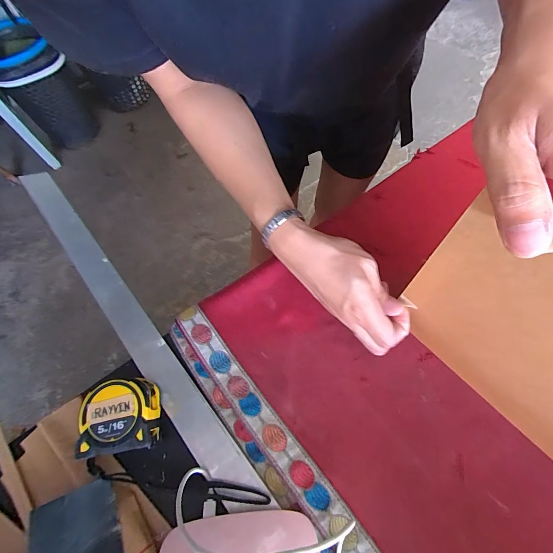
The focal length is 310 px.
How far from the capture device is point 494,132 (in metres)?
0.152

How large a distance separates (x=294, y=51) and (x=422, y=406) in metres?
0.345

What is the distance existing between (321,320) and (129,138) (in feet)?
5.986

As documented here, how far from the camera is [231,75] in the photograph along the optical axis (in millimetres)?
279

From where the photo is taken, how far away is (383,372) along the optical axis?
1.033 ft

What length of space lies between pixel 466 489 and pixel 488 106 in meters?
0.301

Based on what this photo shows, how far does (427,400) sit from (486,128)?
0.249m

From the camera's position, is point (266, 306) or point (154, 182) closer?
point (266, 306)

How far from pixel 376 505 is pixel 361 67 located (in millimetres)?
410

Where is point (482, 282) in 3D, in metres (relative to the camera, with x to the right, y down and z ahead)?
(0.139, 0.004, 0.207)

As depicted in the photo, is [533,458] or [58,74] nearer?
[533,458]

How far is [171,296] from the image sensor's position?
1.167 meters

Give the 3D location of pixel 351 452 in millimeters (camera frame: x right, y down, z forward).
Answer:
(69, 162, 282)

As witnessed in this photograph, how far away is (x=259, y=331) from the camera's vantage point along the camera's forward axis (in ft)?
1.094

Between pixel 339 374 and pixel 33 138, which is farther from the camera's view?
pixel 33 138

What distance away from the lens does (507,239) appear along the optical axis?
0.494ft

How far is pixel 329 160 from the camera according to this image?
0.632 meters

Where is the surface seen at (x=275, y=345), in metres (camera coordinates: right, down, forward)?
(-0.001, 0.074, 0.328)

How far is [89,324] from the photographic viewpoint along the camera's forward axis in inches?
47.91

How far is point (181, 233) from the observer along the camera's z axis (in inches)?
52.13

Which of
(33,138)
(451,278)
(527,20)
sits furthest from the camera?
(33,138)

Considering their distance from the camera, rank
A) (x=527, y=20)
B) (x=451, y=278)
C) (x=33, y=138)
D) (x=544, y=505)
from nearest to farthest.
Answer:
(x=527, y=20) < (x=451, y=278) < (x=544, y=505) < (x=33, y=138)

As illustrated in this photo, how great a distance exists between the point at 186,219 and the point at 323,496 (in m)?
1.249
